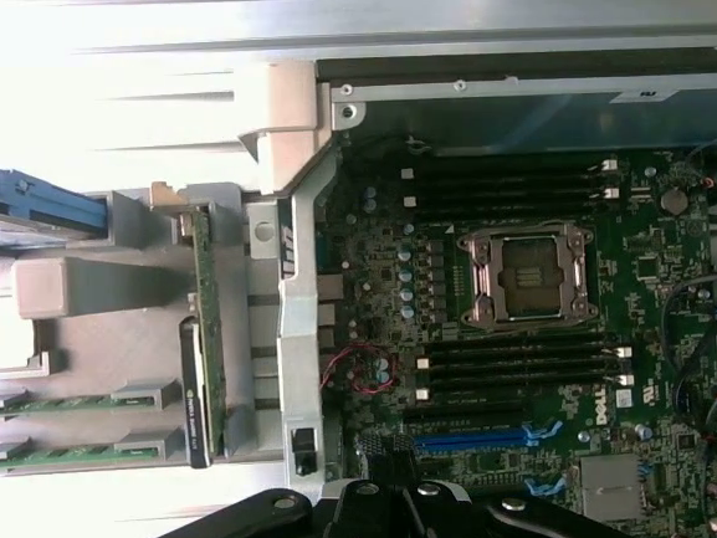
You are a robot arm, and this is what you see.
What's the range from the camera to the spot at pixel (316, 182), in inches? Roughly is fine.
9 in
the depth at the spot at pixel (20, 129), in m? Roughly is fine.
0.38 m
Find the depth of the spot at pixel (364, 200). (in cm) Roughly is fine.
36 cm
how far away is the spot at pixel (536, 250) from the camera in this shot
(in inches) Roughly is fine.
14 in
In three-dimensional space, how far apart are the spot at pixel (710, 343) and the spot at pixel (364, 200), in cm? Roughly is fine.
27 cm
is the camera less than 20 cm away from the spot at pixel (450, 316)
no
